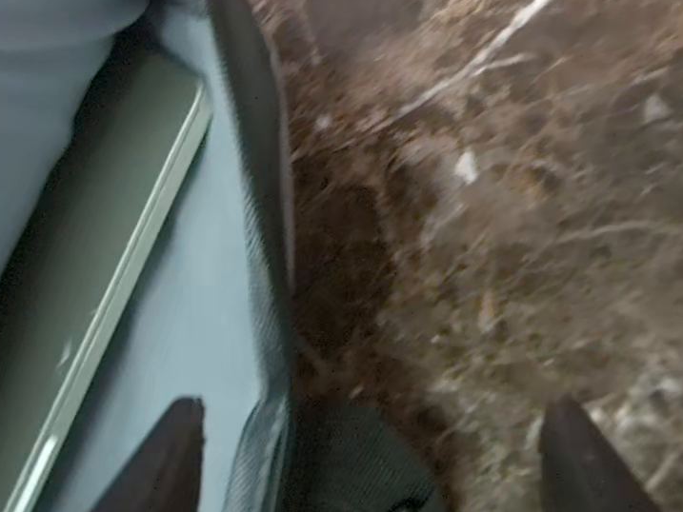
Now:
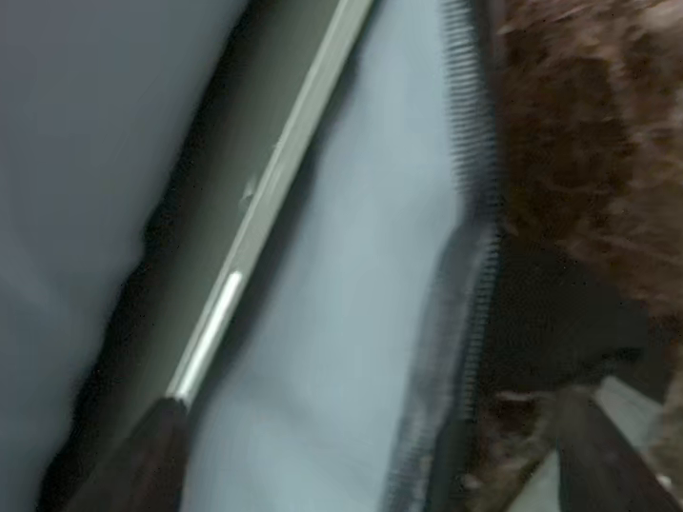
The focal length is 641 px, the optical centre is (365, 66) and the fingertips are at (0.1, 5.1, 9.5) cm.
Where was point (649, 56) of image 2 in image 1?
[404, 186]
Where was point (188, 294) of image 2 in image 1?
out of view
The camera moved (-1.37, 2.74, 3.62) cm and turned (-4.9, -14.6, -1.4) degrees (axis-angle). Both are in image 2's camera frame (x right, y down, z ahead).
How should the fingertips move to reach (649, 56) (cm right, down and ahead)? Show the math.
In image 1: (404, 186)
Lens distortion: small, but non-square pixels can throw off triangulation
Estimated depth ≈ 20.8 cm
Right of the camera = (x - centre x) * depth / focal length = (649 - 365) * 20.8 / 641 = 9.2 cm
Down from the camera = (y - centre y) * depth / focal length = (56 - 66) * 20.8 / 641 = -0.3 cm
From the fingertips = (right, down, depth) - fingertips = (9.2, -0.3, 20.8) - (0.1, 5.1, 9.5) = (9.1, -5.4, 11.3) cm
Between the fingers? no
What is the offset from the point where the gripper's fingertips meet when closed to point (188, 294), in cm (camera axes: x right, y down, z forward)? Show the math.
In image 1: out of view, so can't triangulate
Estimated depth ≈ 18.8 cm
Right of the camera ≈ -5.2 cm
Down from the camera ≈ 6.2 cm
From the fingertips = (right, down, depth) - fingertips = (-5.2, 6.2, 18.8) - (0.1, 5.1, 9.5) = (-5.3, 1.1, 9.3) cm
Between the fingers? no
